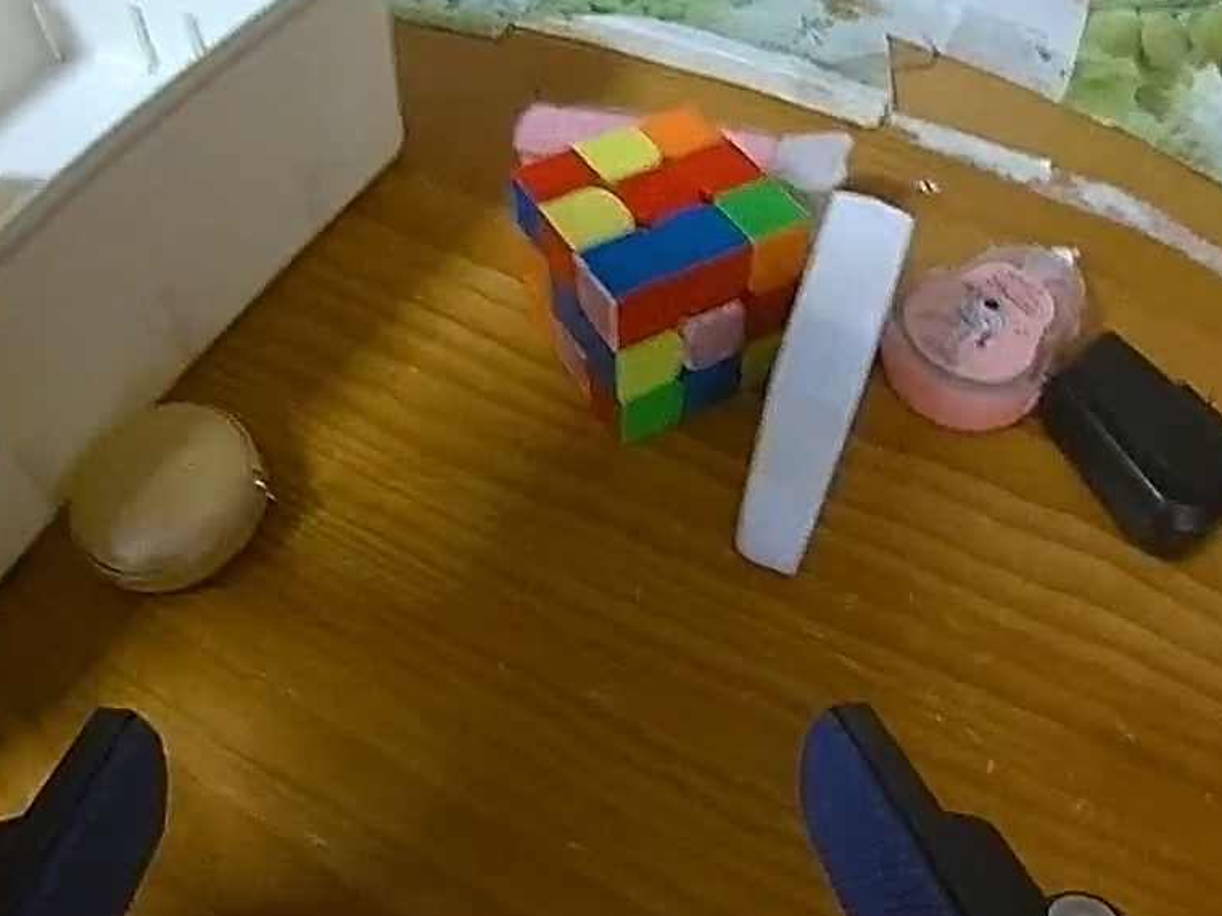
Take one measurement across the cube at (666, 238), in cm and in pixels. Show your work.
Physical size ≈ 7.4 cm
Edge pixels: (623, 128), (728, 398)
Size in pixels = √((728 − 623)² + (398 − 128)²) = 290 px
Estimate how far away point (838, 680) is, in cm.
21.1
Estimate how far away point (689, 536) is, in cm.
23.7
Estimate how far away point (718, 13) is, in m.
0.367
